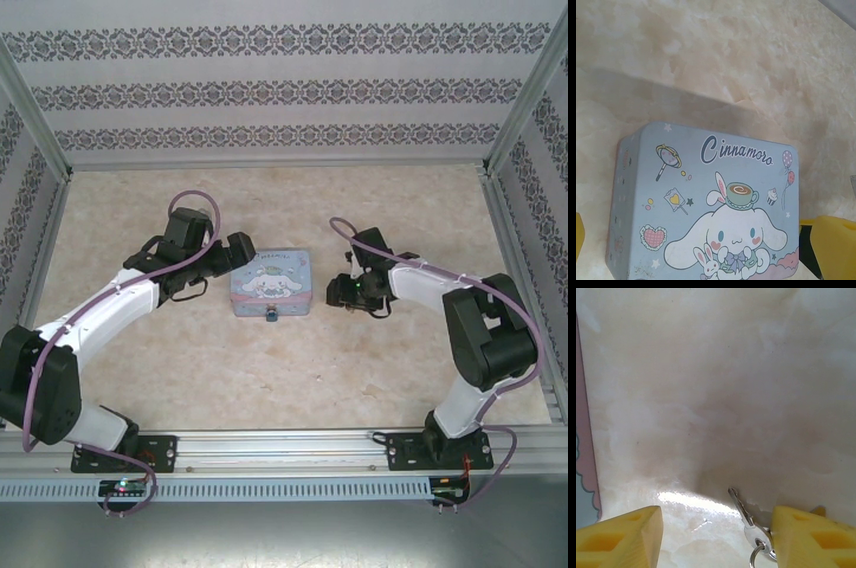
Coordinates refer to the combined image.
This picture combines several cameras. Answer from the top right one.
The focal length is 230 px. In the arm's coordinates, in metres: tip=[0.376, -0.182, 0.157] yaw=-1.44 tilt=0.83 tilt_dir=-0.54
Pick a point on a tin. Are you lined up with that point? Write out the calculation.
Tin: at (705, 198)
Where the gripper would land if it went straight down: (639, 207)
Error right in the picture ≈ 0.052 m
Error up in the picture ≈ 0.004 m
Picture right, in the arm's axes = (cos(yaw), sin(yaw)) = (cos(-1.44), sin(-1.44)) = (0.130, -0.991)
Picture up, in the arm's axes = (-sin(yaw), cos(yaw)) = (0.991, 0.130)
Move = error right × picture right + error up × picture up = 0.052 × (0.130, -0.991) + 0.004 × (0.991, 0.130) = (0.011, -0.051) m
Goal = tip + move = (0.376, -0.182) + (0.011, -0.051) = (0.387, -0.233) m
Length of the move = √(0.011² + (-0.051)²) = 0.052 m
Lined up (within 0.02 m)? 0.052 ≥ 0.02, so no
